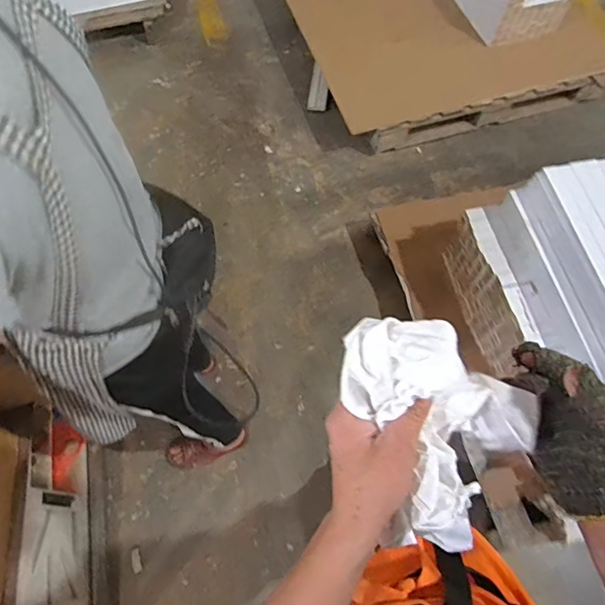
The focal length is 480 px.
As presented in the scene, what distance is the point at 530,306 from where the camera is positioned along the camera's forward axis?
1331mm

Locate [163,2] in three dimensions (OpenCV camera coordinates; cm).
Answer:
(-66.6, -143.1, 225.2)

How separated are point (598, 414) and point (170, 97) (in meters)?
2.152

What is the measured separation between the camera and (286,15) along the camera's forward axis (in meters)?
2.325

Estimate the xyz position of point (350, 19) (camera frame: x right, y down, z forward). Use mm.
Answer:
(219, -1315, 2256)

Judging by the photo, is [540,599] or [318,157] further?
[318,157]

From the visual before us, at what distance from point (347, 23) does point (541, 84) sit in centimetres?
94.5

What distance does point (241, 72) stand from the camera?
7.256 ft

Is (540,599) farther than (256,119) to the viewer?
No

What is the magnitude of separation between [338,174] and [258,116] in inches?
18.09

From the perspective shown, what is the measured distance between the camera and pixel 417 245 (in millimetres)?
1667

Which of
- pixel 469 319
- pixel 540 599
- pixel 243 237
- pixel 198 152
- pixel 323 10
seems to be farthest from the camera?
pixel 323 10

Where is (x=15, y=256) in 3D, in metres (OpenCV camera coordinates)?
(-0.260, -0.042, 0.416)

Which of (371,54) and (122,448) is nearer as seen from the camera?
(122,448)

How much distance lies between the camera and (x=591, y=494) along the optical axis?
419 mm

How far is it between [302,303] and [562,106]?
5.502ft

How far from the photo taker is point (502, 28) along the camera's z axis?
2389mm

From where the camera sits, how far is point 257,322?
1.615 m

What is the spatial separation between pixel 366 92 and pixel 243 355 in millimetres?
1635

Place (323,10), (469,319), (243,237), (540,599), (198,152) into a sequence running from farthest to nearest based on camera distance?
(323,10) > (198,152) > (243,237) > (469,319) > (540,599)

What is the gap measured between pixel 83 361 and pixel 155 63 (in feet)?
6.292

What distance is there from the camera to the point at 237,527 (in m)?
1.358

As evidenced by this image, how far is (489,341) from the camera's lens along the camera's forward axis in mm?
1489
